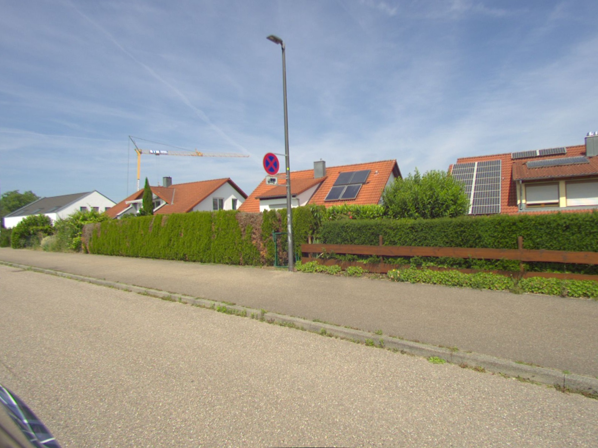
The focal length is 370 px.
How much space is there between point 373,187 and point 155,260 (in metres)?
15.8

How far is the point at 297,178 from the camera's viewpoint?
32.0m

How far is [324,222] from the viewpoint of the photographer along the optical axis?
10675 mm

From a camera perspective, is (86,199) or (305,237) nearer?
(305,237)

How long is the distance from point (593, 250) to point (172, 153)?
71.5m

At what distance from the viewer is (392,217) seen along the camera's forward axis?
1043cm

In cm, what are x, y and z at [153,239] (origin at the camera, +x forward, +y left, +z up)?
(1572, 603, -63)

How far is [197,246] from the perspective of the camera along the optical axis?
13466 millimetres

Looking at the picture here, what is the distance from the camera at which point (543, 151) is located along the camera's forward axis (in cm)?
2297

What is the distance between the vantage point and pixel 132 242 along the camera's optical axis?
17141mm

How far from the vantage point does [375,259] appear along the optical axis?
8676 millimetres

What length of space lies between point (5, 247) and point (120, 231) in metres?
23.7

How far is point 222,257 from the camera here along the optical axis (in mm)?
12619

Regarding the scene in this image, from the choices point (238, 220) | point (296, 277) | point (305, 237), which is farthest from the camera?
point (238, 220)

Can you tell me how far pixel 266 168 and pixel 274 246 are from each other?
251 cm

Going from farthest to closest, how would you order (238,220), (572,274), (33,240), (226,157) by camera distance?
(226,157), (33,240), (238,220), (572,274)

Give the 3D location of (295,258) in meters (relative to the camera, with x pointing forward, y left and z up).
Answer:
(12.30, 0.10, -1.12)

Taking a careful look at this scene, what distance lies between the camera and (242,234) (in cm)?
1193

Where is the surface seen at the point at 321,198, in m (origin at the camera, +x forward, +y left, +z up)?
(27.35, -1.69, 1.85)

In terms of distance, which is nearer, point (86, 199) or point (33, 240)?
point (33, 240)

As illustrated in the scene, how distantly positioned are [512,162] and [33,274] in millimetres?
25820

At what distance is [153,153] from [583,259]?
70.8m

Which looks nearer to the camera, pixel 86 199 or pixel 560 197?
pixel 560 197
